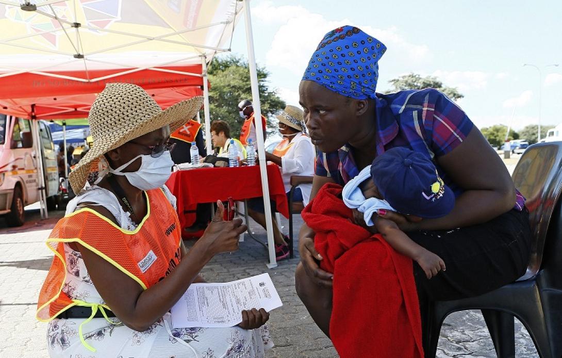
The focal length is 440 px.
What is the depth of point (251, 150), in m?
5.250
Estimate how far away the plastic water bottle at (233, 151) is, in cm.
529.3
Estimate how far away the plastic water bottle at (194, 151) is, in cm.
591.4
